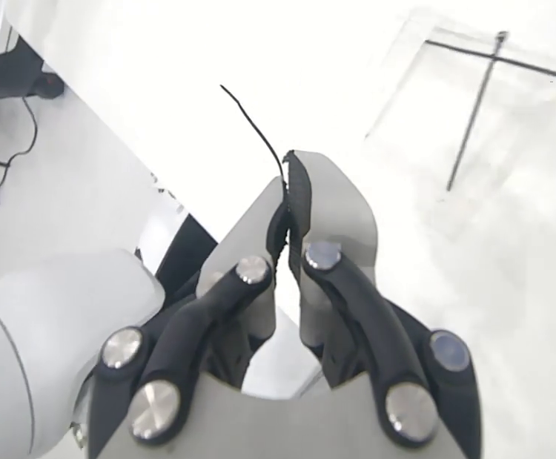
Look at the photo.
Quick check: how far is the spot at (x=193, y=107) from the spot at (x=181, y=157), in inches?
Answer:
Around 2.1 inches
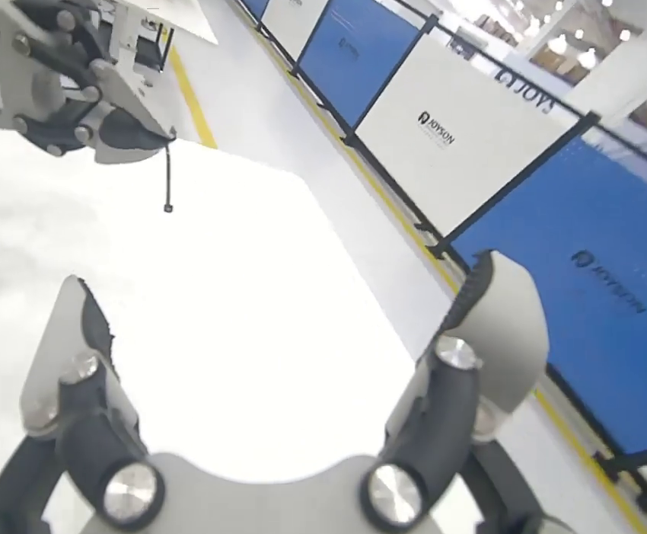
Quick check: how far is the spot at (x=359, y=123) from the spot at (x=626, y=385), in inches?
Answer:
Around 89.6 inches
